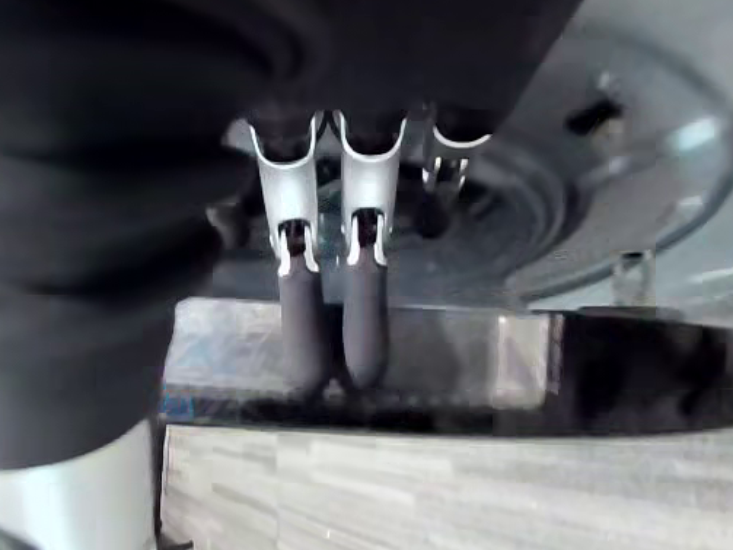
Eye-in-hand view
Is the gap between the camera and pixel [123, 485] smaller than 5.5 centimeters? No.
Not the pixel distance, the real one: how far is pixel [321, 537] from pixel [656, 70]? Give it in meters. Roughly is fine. 1.06 meters.
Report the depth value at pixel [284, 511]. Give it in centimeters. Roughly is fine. 112 centimeters.
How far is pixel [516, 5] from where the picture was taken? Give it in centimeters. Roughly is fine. 7 centimeters.
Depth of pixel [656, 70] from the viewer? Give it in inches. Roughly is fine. 8 inches.
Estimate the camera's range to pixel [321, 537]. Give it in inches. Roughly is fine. 39 inches.
